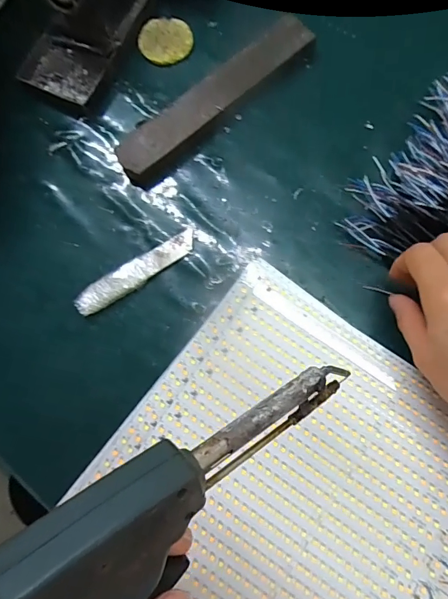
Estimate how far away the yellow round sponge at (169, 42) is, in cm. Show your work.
Opposite edges: (137, 41), (194, 41)
True span ≈ 5.1 cm
Apparent span = 194 - 137 = 57 px
Focal length ≈ 410 px
Depth = focal length · true span / apparent span = 410 · 5.1 / 57 = 36.7 cm
